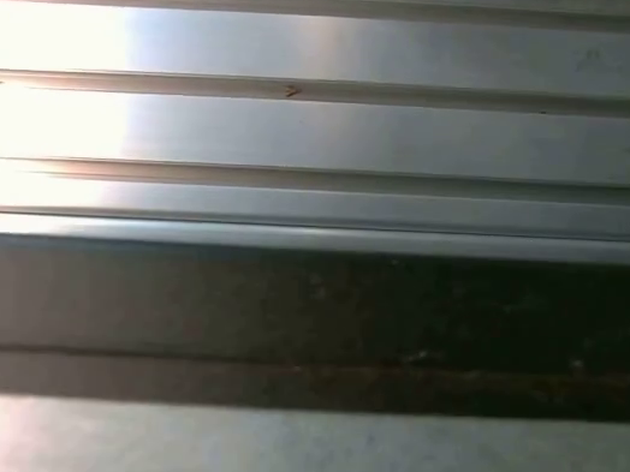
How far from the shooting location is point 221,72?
21.3cm

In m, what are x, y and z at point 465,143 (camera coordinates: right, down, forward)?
(0.067, -0.042, 0.212)

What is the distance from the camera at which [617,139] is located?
213mm

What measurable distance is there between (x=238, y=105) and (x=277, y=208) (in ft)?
0.16

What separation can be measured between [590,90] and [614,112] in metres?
0.01

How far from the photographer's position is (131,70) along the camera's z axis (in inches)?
8.35

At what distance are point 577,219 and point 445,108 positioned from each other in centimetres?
7.8

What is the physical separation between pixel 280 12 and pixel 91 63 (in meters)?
0.09

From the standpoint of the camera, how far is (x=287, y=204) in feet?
0.70

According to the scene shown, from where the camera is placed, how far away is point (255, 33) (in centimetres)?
21.3

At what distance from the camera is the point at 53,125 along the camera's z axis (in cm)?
21.2

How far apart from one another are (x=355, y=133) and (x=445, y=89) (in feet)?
0.15

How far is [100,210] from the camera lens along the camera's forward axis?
0.704 ft

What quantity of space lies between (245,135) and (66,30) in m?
0.10

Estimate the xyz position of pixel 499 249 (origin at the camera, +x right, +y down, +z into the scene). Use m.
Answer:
(0.083, 0.006, 0.214)

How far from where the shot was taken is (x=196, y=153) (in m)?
0.21

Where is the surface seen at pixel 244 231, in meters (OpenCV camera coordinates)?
(-0.032, -0.002, 0.215)

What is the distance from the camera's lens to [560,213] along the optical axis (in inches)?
8.39
